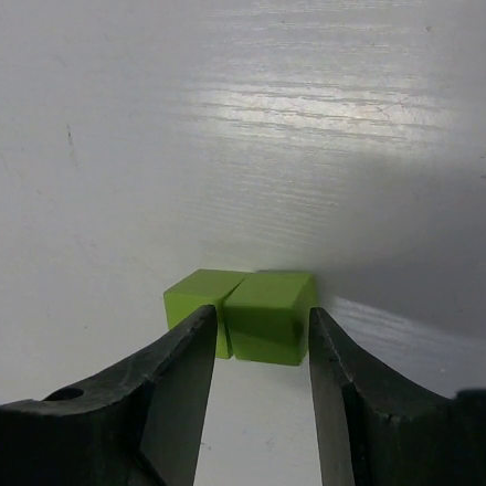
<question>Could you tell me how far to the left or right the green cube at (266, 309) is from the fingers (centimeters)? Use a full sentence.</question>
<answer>In the left-right direction, the green cube at (266, 309) is displaced from the claw by 0.2 cm right.</answer>
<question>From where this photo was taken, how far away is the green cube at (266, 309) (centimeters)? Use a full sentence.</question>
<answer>From the viewpoint of this photo, the green cube at (266, 309) is 14.2 cm away.</answer>
